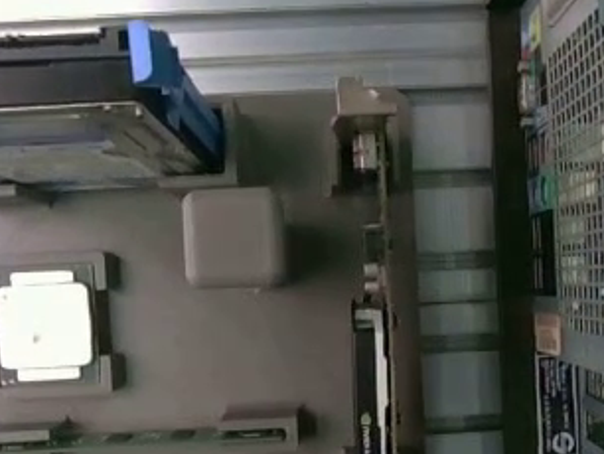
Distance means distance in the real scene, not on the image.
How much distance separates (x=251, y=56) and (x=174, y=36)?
0.125 ft

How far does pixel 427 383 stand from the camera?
37.1 cm

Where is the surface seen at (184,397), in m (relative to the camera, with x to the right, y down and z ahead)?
(-0.055, 0.081, 0.368)

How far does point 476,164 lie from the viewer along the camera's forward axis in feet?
1.235

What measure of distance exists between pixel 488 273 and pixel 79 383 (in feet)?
0.652

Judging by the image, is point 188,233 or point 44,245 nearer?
point 188,233

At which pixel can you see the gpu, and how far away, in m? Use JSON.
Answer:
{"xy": [370, 403], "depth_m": 0.291}

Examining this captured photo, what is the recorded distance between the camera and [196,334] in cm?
37.1

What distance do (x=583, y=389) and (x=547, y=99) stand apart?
0.133 meters

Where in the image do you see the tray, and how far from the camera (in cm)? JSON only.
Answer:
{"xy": [168, 383], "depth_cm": 36.9}

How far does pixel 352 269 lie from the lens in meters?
0.370

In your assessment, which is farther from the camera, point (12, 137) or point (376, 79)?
point (376, 79)

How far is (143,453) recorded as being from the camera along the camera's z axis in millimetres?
365

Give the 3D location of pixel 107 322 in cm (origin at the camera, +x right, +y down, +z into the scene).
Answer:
(-9.0, 4.5, 36.9)

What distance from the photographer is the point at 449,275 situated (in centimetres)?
37.4

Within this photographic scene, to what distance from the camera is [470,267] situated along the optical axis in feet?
1.224

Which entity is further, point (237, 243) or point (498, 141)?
point (498, 141)

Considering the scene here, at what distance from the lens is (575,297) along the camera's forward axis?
29.2 centimetres

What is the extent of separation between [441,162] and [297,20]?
9.7 centimetres
